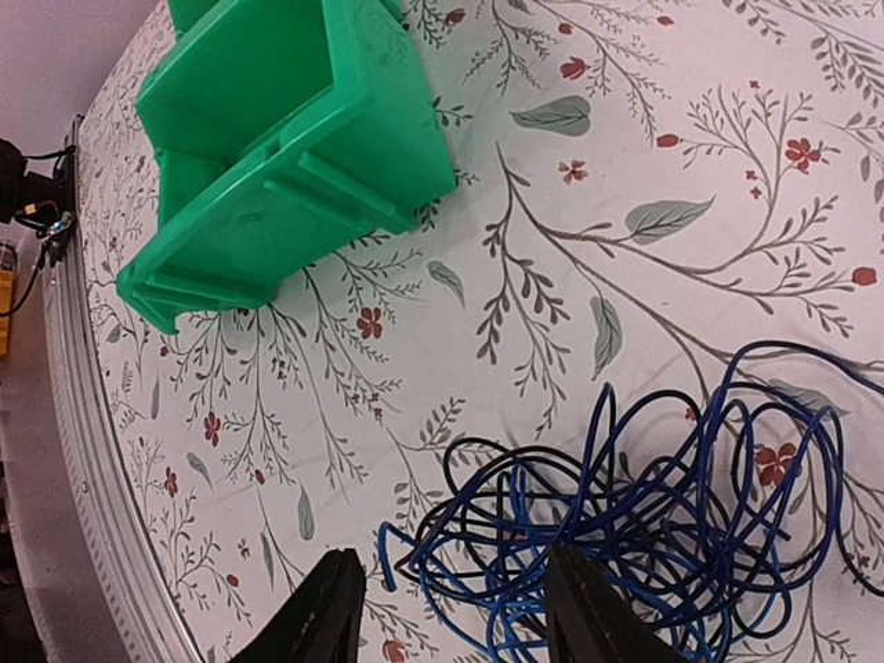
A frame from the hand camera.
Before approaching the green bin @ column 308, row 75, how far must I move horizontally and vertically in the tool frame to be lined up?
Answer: It's 71 mm left and 115 mm up.
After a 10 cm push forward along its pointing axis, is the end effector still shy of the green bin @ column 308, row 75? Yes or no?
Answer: yes
